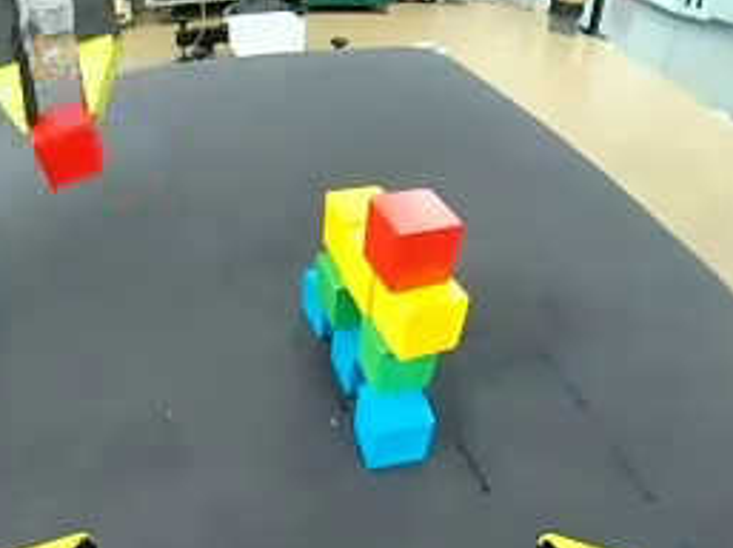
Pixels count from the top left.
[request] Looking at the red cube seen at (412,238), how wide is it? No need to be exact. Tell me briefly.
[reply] The red cube seen at (412,238): about 39 millimetres.
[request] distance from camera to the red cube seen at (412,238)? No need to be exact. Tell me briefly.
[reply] Estimated at 233 millimetres.
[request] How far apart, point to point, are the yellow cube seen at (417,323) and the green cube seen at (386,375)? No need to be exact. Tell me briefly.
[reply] roughly 37 millimetres
